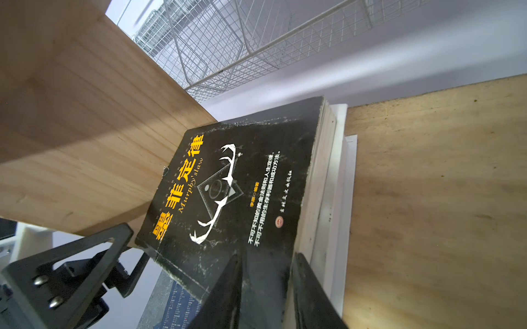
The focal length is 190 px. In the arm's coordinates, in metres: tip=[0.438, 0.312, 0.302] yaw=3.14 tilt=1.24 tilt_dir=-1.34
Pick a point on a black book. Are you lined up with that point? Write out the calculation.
Black book: at (237, 185)
Where the gripper would land, going straight down: (273, 267)
Gap right in the picture ≈ -0.031 m
Gap up in the picture ≈ 0.059 m
Picture right, in the arm's axes = (cos(yaw), sin(yaw)) = (cos(3.14), sin(3.14)) = (-1.000, 0.002)
Picture up, in the arm's axes = (-sin(yaw), cos(yaw)) = (-0.002, -1.000)
Move = gap right × picture right + gap up × picture up = -0.031 × (-1.000, 0.002) + 0.059 × (-0.002, -1.000) = (0.031, -0.059) m
Target = tip + move = (0.438, 0.312) + (0.031, -0.059) = (0.469, 0.253) m
Length of the move = √(0.031² + (-0.059)²) = 0.067 m
Lined up (within 0.02 m)? 0.067 ≥ 0.02, so no
